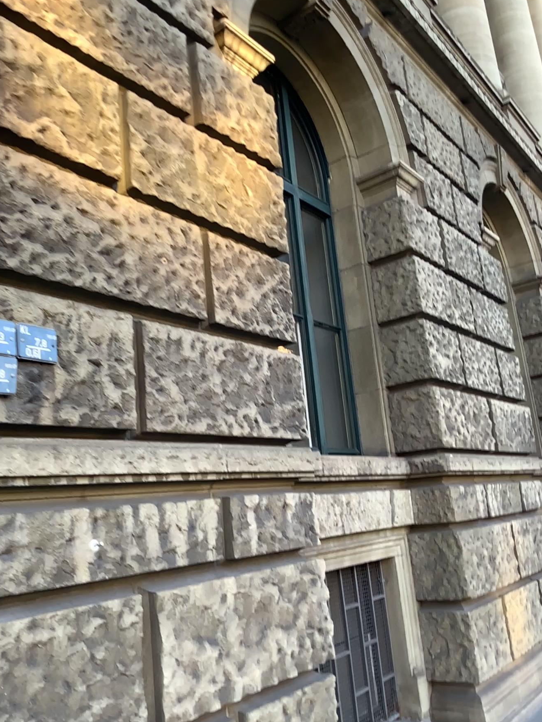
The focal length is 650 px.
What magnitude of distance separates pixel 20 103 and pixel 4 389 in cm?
105

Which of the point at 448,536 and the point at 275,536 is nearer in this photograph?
the point at 275,536

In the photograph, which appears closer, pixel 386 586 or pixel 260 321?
pixel 260 321

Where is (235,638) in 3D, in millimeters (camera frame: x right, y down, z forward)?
(-139, 1096, 2603)

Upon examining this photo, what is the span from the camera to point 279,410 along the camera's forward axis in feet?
10.4

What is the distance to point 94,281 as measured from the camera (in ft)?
7.88

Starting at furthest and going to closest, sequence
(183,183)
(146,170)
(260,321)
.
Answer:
(260,321) → (183,183) → (146,170)

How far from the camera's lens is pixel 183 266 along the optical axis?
2837mm

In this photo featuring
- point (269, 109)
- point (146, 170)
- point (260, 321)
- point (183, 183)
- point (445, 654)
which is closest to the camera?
point (146, 170)

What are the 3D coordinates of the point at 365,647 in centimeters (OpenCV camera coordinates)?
(61, 186, 428)

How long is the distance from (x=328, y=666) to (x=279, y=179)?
250 centimetres

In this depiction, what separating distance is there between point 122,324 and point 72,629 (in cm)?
107

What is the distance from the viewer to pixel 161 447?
249cm

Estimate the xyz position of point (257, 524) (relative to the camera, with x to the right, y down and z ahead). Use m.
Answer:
(-0.06, 0.71, 2.87)

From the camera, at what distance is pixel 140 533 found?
7.66 ft

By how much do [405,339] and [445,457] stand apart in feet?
3.00

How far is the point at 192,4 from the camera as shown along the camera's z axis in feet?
10.9

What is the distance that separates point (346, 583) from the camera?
427 cm

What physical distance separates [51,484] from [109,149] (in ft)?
4.42

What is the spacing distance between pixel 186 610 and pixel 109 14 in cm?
246

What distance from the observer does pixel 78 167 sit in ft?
8.09

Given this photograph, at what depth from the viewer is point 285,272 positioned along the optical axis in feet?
11.5

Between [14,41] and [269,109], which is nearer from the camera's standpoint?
[14,41]
